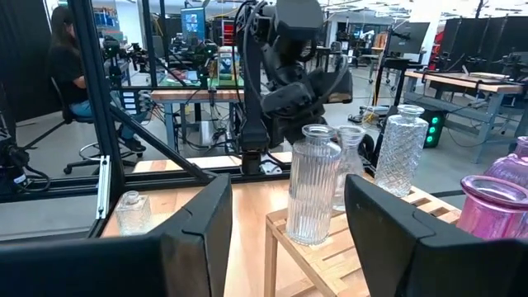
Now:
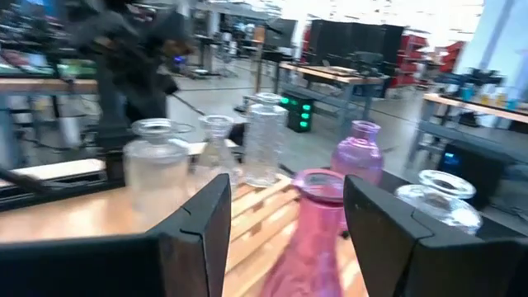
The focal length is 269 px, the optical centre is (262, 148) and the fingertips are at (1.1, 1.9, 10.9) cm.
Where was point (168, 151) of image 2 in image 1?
[323, 152]
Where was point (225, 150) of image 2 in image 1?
[356, 159]
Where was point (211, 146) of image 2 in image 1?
[344, 154]
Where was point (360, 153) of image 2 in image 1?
[525, 172]
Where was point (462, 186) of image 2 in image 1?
out of view
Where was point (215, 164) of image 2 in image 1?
[346, 170]
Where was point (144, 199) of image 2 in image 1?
[300, 190]
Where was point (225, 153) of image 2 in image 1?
[356, 161]
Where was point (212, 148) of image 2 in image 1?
[344, 155]
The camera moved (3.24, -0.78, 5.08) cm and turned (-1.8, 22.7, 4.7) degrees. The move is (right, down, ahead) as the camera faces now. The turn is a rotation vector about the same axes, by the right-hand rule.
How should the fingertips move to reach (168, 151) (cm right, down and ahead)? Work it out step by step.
Match in image 1: (323, 152)
Lens distortion: small
With the camera's turn undone = (323, 152) rotated by (1.8, -22.7, -4.7) degrees = (215, 143)
Parallax in x = 215 - 168 = 47 px
Pixels from centre = 215 - 262 = -47 px
Depth = (focal length × move right - pixels from centre × move ahead) / parallax = (269 × 3.24 - (-47) × 5.08) / 47 = (871.56 - (-238.76)) / 47 = 1110.32 / 47 = 23.6 cm
Right of the camera = (x - centre x) × depth / focal length = (168 - 262) × 23.6 / 269 = -8.2 cm
Down from the camera = (y - centre y) × depth / focal length = (151 - 148) × 23.6 / 269 = 0.3 cm
From the fingertips = (right, down, depth) - fingertips = (-8.2, 0.3, 23.6) - (1.1, 1.9, 10.9) = (-9.3, -1.6, 12.7) cm
Between the fingers? no
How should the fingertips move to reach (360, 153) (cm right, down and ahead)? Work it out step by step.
Match in image 1: (525, 172)
Lens distortion: small
With the camera's turn undone = (525, 172) rotated by (1.8, -22.7, -4.7) degrees = (369, 146)
Parallax in x = 369 - 360 = 9 px, too small to triangulate
Estimated depth ≈ 32.2 cm
Right of the camera = (x - centre x) × depth / focal length = (360 - 262) × 32.2 / 269 = 11.7 cm
Down from the camera = (y - centre y) × depth / focal length = (153 - 148) × 32.2 / 269 = 0.6 cm
From the fingertips = (right, down, depth) - fingertips = (11.7, 0.6, 32.2) - (1.1, 1.9, 10.9) = (10.6, -1.3, 21.3) cm
Between the fingers? no
